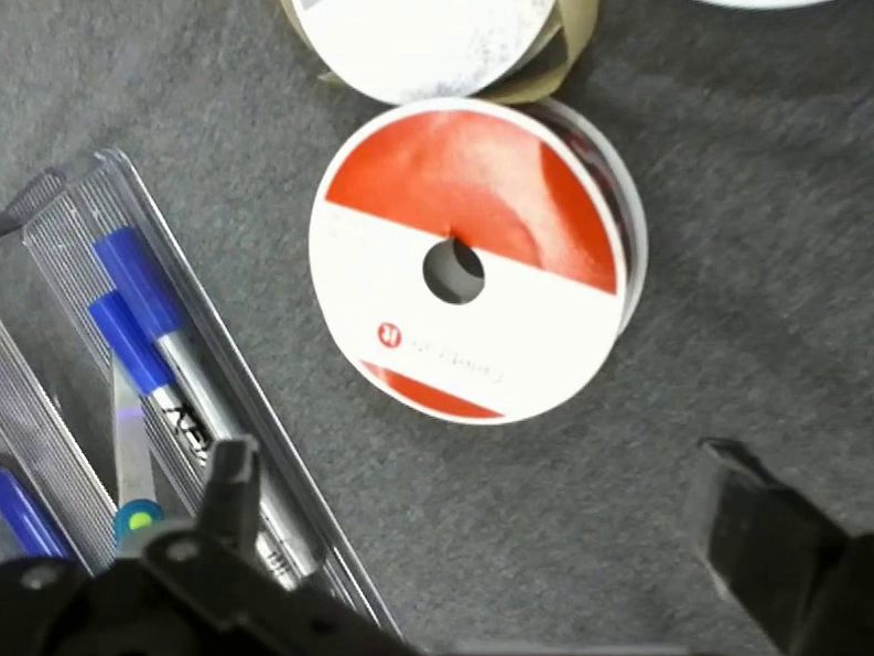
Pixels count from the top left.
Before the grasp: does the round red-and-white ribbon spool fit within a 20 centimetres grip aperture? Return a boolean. true
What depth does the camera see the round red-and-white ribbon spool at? 23.5 centimetres
